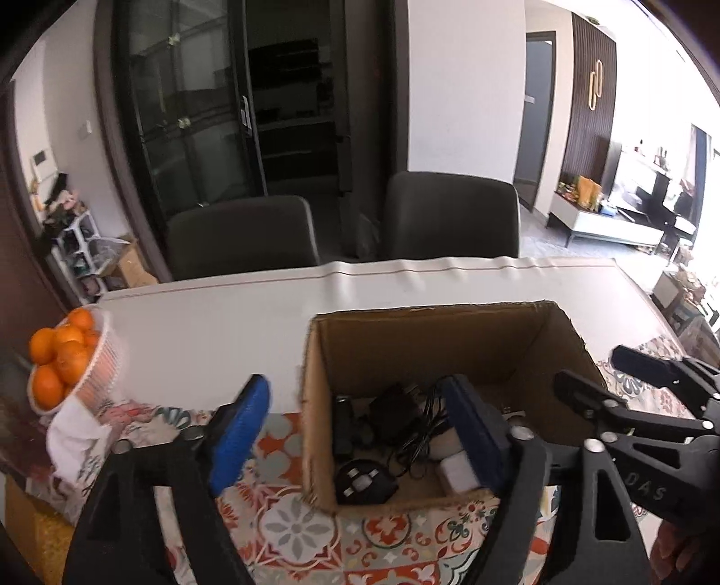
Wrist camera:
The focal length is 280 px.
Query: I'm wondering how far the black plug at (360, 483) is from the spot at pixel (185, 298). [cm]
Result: 47.2cm
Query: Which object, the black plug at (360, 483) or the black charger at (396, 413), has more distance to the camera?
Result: The black charger
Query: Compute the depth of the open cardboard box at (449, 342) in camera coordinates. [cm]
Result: 24.6cm
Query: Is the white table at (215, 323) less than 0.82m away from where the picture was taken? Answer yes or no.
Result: Yes
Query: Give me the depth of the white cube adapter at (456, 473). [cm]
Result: 22.0cm
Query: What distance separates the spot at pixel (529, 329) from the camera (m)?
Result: 0.243m
